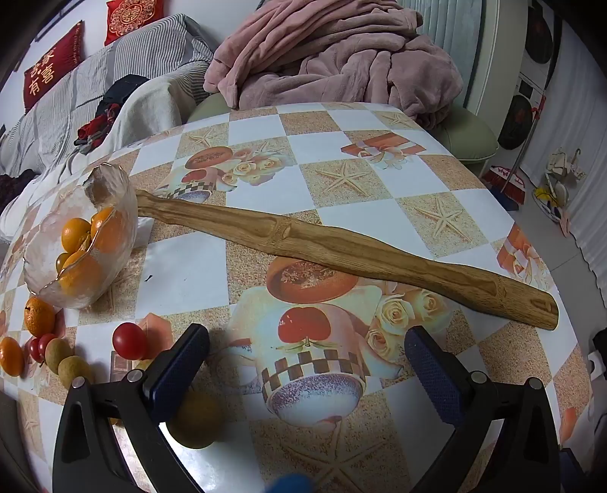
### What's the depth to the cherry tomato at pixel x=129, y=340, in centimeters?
The camera is 9.1 centimeters from the cherry tomato at pixel x=129, y=340.

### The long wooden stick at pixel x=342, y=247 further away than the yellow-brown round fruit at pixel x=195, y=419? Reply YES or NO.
YES

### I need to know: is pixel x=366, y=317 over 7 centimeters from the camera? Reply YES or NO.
YES

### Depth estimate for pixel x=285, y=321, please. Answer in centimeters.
Looks like 11.9 centimeters.

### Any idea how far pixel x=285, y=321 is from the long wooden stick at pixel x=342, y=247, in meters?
approx 0.053 meters

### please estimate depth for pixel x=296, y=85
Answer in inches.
Around 15.7 inches.

